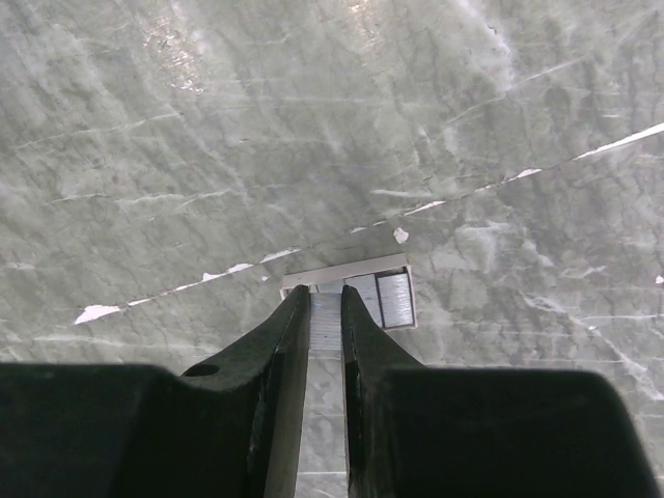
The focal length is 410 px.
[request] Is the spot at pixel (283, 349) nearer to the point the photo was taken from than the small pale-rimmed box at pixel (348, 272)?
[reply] Yes.
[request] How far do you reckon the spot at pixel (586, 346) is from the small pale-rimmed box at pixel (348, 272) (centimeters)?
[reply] Straight line: 12.5 cm.
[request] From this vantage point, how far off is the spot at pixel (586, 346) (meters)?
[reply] I'd estimate 0.196 m.
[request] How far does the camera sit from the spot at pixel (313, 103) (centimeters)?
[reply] Estimated at 15.2 cm.
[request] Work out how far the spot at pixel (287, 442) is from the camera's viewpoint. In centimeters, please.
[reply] Estimated at 9.0 cm.
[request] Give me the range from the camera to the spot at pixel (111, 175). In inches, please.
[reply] 6.3 in, roughly.
